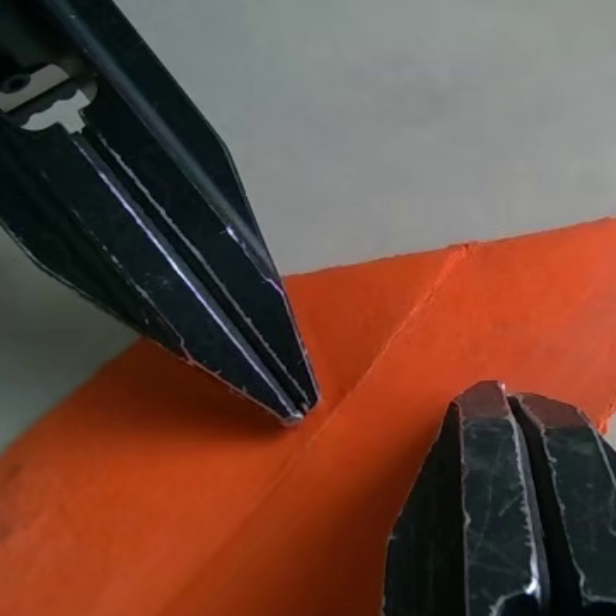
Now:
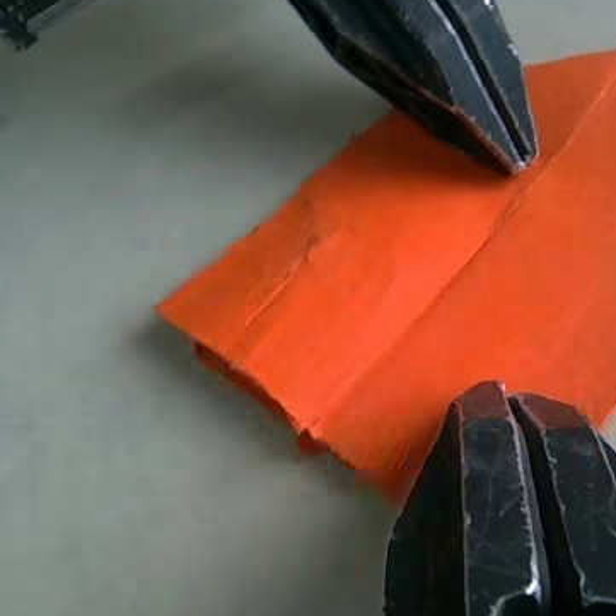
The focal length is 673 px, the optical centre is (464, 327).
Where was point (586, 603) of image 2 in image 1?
on the gripper
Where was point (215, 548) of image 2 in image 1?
out of view
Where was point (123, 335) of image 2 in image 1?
out of view
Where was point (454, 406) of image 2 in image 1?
on the gripper
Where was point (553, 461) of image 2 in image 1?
on the gripper
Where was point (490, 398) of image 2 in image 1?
on the gripper
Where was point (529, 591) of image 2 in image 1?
on the gripper
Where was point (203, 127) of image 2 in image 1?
out of view
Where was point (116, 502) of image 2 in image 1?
out of view
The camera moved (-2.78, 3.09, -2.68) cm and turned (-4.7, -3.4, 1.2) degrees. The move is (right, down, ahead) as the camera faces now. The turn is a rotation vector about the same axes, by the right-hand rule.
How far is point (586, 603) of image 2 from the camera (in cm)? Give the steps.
Match in image 1: it moves with the camera, so can't triangulate
Depth ≈ 5.8 cm
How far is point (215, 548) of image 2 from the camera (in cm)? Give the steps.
Match in image 1: out of view, so can't triangulate
Depth ≈ 10.7 cm
